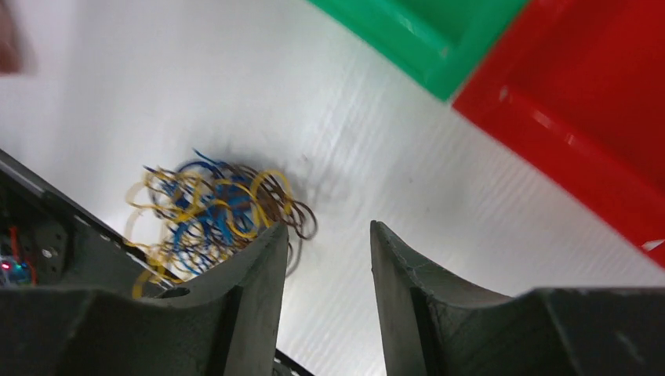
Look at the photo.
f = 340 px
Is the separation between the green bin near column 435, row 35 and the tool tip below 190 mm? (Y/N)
Y
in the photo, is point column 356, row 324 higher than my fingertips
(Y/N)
N.
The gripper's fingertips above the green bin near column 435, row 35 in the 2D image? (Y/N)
N.
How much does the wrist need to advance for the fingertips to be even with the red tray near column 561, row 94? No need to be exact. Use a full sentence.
The approach-axis offset between the TCP and the red tray is 61 mm.
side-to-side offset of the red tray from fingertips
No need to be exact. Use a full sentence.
For the fingers to line up with the red tray, the hand should shift 117 mm right.
